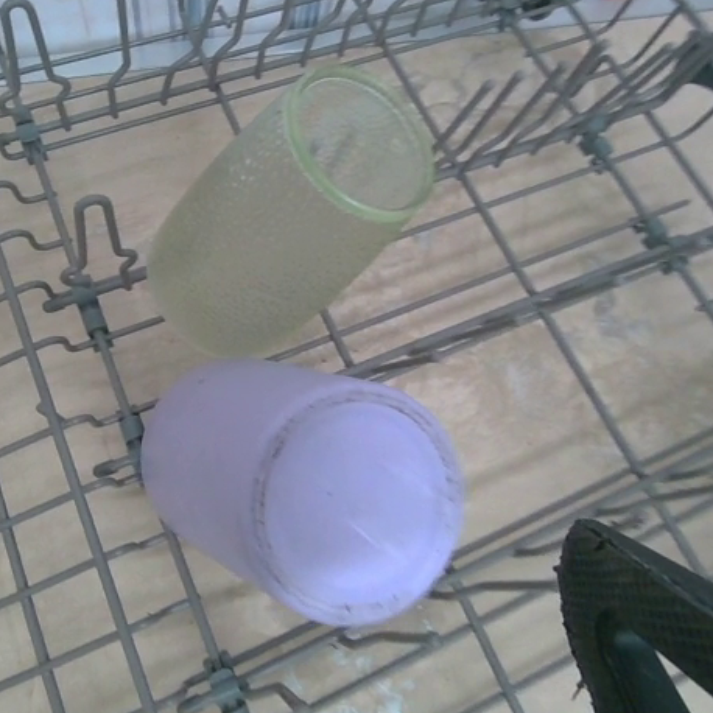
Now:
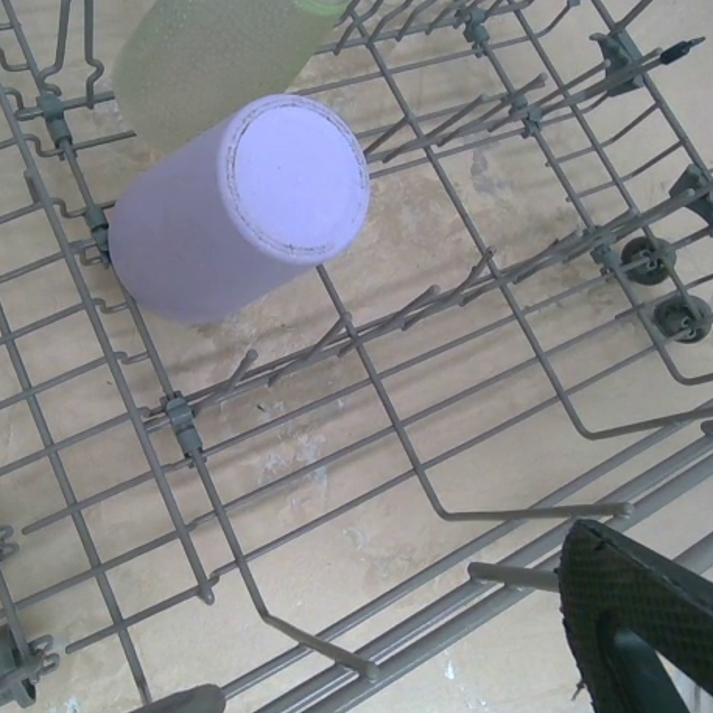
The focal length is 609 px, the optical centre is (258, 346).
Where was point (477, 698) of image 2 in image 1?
out of view
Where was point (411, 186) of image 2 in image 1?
[517, 336]
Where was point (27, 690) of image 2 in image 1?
out of view
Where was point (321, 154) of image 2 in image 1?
[389, 465]
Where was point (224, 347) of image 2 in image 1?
hidden
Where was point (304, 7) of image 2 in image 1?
[368, 211]
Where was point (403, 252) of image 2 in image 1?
[511, 426]
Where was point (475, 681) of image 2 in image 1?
out of view
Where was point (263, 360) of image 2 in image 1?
hidden
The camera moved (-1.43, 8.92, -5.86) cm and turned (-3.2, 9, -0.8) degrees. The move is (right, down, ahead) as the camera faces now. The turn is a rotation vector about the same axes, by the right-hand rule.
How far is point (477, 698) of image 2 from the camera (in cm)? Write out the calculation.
In image 1: out of view, so can't triangulate
Estimated depth ≈ 33.1 cm
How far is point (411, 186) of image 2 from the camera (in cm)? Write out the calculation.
In image 1: (517, 336)
Lens distortion: small
Corrected for the turn = (517, 336) rotated by (3.2, -9, 0.8) degrees = (411, 306)
Disparity in y = 306 − 186 = 120 px
Pixels from centre = 306 − 346 = -40 px
Depth = (focal length × move down − pixels from centre × move ahead) ÷ disparity = (609 × 8.92 − (-40) × (-5.86)) ÷ 120 = (5432.28 − 234.4) ÷ 120 = 5197.88 ÷ 120 = 43.3 cm
